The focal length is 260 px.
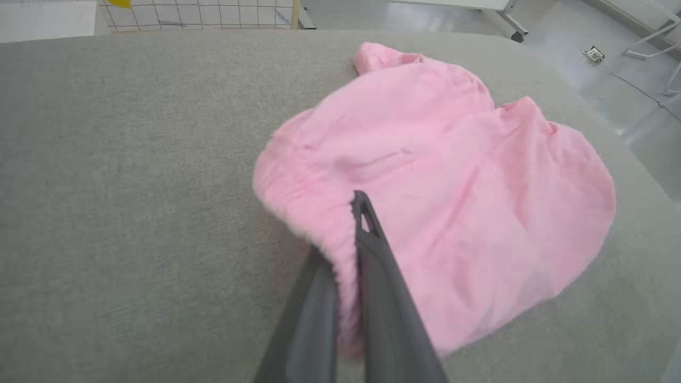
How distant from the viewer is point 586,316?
19.7 centimetres

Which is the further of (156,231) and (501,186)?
(501,186)

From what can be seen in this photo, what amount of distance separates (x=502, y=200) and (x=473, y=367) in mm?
109

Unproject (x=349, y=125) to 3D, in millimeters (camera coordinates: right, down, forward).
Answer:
(6, -32, 150)

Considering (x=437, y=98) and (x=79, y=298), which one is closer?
(x=79, y=298)

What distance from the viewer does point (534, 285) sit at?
0.146 m

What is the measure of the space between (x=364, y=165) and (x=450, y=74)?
0.135m

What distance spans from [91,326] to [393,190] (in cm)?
16.7

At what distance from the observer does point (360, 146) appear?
14.8 centimetres

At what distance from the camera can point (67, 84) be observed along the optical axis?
17.7 cm

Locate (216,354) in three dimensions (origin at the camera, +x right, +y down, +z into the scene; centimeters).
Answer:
(-6.0, 8.5, 12.3)

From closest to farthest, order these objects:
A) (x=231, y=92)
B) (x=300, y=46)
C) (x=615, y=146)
(x=231, y=92) < (x=300, y=46) < (x=615, y=146)

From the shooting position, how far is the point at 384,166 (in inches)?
6.10

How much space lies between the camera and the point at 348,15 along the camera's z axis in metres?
0.964

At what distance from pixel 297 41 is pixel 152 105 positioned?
0.524 feet

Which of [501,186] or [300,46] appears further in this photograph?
[300,46]

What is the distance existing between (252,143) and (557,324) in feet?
0.870

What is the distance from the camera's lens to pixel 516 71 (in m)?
0.368

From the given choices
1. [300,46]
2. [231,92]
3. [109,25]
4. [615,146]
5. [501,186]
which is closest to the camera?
[501,186]

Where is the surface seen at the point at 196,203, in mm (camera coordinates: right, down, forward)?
(-86, 14, 155)

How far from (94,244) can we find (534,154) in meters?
0.297

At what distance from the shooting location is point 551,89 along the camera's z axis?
371 mm

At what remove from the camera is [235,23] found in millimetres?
685
